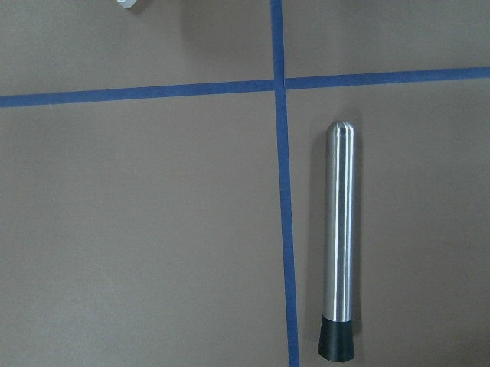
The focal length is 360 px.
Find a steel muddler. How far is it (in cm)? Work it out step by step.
Location: (339, 244)
Edge pixels: (325, 241), (354, 242)
Apparent size = √((354 - 325)² + (242 - 241)²) = 29 px
Physical size ≈ 2.5 cm
Depth = focal length × physical size / apparent size = 360 × 2.5 / 29 = 31.0 cm
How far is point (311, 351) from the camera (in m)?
0.34
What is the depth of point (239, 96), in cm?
31.6
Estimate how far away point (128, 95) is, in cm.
31.6
